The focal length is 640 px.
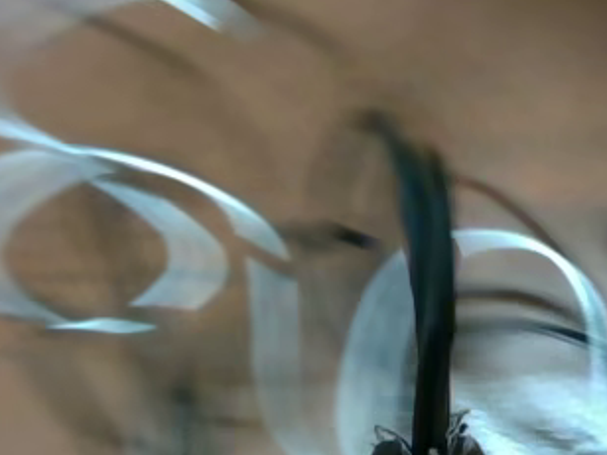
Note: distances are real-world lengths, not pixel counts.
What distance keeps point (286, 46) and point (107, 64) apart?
7.6cm

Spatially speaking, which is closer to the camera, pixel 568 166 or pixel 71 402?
pixel 568 166

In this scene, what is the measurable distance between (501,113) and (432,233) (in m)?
0.046

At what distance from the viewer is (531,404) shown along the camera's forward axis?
0.206 meters

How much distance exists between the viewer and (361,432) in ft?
0.773

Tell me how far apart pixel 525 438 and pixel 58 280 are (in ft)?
0.663

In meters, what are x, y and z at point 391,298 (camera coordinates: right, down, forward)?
(0.031, 0.025, 0.224)

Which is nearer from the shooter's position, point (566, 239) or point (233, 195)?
point (566, 239)

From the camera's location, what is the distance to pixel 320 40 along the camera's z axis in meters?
0.224

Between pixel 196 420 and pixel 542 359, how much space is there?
144 mm

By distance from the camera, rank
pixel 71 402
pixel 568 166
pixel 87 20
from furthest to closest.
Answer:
pixel 71 402
pixel 87 20
pixel 568 166

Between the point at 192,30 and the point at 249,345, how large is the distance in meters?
0.118

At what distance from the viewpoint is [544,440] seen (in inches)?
8.07

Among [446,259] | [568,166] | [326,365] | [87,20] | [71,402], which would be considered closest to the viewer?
[568,166]

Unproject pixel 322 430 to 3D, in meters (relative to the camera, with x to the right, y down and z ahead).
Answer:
(0.008, 0.078, 0.243)

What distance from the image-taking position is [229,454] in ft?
0.865

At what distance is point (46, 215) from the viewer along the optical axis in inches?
11.34

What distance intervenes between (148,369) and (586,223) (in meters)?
0.184

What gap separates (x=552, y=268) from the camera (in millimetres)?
197

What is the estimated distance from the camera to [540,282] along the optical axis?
0.200 metres

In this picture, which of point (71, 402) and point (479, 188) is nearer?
point (479, 188)

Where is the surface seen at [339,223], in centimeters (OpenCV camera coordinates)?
(1.4, -0.1, 22.9)

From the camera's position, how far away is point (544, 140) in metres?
0.194
